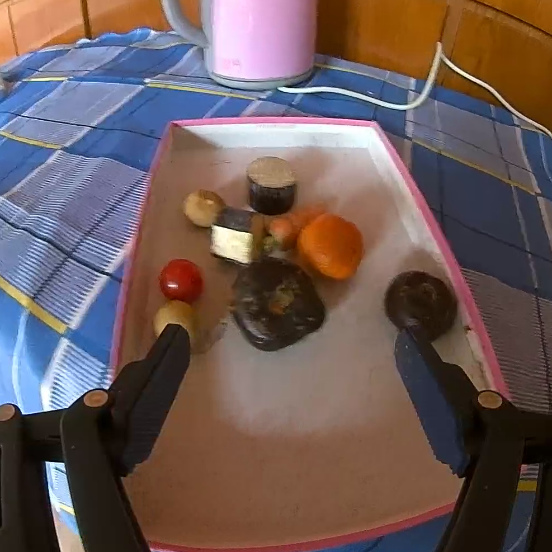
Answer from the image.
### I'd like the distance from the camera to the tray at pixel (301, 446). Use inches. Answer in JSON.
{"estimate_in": 5.7}

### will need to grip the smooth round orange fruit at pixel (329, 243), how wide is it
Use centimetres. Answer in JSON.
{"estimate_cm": 3.7}

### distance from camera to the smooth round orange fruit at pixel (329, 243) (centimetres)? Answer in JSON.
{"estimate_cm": 18.8}

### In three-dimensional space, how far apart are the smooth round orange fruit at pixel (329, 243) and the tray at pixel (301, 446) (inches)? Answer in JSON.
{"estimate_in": 4.3}

